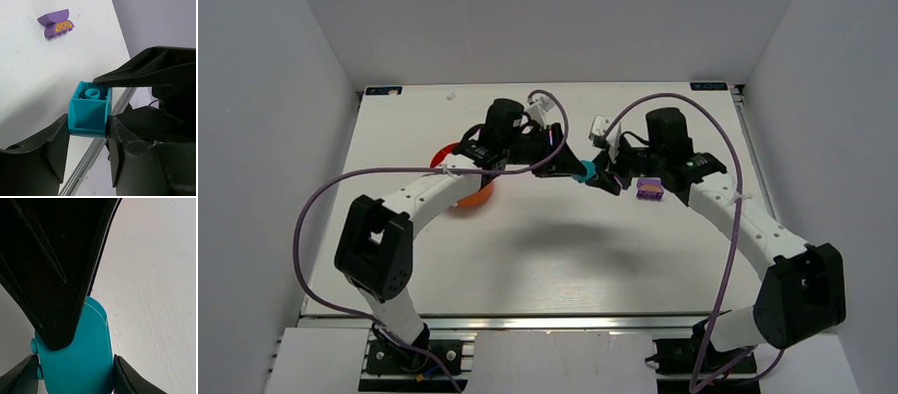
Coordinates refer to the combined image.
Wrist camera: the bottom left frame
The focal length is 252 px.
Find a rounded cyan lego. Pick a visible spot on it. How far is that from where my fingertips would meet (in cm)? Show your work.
Where the fingertips would meet: pixel (75, 361), depth ≈ 14.9 cm
Rounded cyan lego: pixel (76, 365), depth ≈ 13.6 cm
Ahead = object depth - fingertip depth = 13.6 - 14.9 = -1.3 cm
Right of the fingertips ≈ 0.1 cm
Down from the fingertips ≈ 0.1 cm
Total distance = √(ahead² + right² + down²) = √((-1.3)² + 0.1² + 0.1²) = 1.3 cm
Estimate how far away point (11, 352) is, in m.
0.329
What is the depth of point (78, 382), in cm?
13.8
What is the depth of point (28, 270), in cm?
10.7
